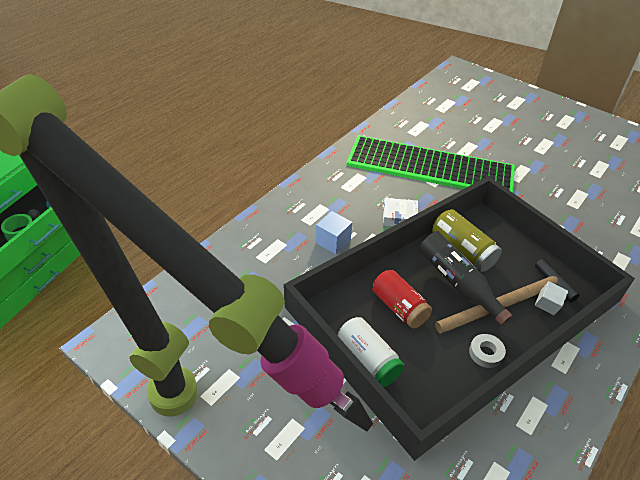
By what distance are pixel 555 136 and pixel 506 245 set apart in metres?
0.506

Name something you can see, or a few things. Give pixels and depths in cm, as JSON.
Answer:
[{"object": "cube", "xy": [551, 298], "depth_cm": 114.8}, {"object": "bottle", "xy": [462, 275], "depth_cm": 115.6}]

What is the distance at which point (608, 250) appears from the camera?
1322 mm

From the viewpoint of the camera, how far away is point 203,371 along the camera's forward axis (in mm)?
1076

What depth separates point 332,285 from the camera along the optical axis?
1.224m

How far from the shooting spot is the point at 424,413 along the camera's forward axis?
1023 millimetres

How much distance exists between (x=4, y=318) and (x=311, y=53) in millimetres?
2279

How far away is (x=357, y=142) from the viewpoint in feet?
5.156

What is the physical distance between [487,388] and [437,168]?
0.685 m

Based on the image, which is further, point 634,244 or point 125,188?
point 634,244

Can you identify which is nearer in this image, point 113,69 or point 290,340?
point 290,340

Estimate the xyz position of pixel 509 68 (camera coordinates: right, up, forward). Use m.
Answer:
(1.125, 1.019, 3.365)

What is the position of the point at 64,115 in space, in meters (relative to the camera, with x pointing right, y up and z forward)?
(-0.304, 0.148, 0.675)

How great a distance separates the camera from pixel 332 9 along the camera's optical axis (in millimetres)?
3873

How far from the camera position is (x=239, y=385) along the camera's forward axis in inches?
41.60

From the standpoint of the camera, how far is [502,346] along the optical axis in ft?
3.622

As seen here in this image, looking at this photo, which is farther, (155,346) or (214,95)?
(214,95)

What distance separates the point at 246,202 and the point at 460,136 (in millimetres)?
1136
